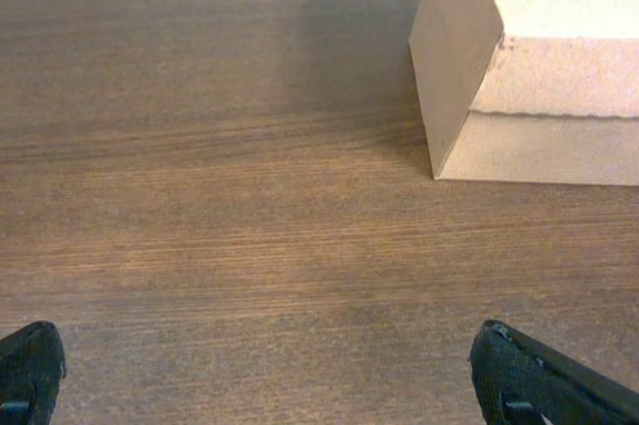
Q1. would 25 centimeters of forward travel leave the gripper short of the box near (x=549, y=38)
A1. no

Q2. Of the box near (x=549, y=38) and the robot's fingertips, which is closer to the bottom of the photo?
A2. the robot's fingertips

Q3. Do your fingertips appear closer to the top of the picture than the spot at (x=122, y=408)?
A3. yes

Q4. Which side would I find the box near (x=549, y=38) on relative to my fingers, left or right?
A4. right

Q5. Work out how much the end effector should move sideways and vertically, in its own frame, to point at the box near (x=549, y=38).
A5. right: 10.8 centimeters, then up: 5.5 centimeters

